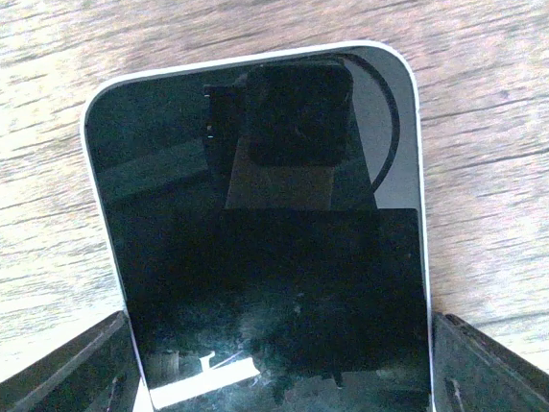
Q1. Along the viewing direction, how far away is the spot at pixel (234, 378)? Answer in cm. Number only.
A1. 9.1

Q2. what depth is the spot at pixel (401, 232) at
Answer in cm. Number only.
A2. 8.2

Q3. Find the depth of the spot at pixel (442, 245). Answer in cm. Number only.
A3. 9.1

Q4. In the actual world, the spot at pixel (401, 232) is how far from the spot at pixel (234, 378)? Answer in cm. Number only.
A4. 5.3

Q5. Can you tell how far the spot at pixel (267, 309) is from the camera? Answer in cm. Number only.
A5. 8.7

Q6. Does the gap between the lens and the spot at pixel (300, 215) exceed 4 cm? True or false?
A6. true

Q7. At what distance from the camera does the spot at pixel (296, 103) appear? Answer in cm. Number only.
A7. 7.7

